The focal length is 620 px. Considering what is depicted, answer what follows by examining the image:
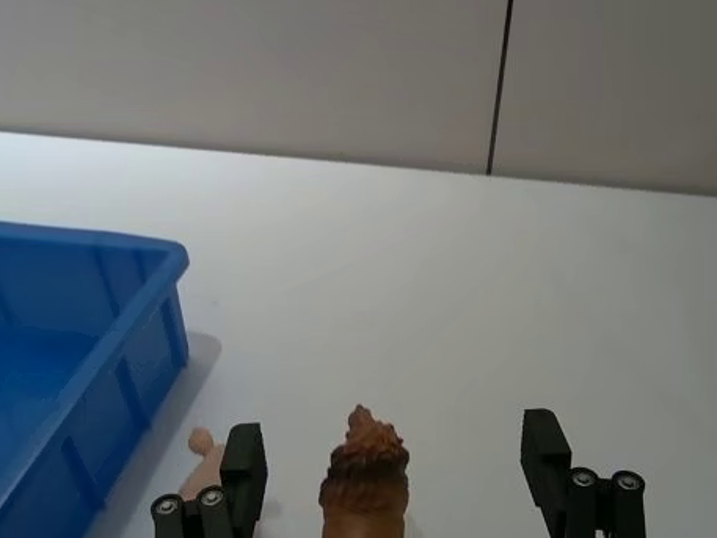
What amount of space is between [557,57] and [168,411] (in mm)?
395

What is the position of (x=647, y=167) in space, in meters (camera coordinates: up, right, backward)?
(0.089, 0.252, -0.532)

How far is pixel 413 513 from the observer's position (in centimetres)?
28.1

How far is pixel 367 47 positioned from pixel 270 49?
8.5 cm

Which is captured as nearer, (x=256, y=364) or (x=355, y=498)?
(x=355, y=498)

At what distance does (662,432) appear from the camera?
32.0 cm

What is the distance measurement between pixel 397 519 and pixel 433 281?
22.1 centimetres

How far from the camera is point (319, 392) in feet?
1.126

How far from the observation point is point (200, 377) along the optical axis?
35.2 centimetres

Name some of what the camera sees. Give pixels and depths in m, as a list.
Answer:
- shaggy reddish-brown toy lion (364, 502): 0.223 m

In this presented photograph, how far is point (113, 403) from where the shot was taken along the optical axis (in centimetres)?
28.2

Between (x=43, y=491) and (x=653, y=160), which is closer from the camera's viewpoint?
(x=43, y=491)

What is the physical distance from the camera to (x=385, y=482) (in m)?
0.226

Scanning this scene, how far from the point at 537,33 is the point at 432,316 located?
0.830ft

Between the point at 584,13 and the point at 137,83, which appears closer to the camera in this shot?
the point at 584,13

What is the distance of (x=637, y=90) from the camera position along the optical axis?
1.628 ft

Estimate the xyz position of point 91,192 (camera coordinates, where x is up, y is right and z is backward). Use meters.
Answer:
(0.065, -0.224, -0.525)

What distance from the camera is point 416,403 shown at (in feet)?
1.104
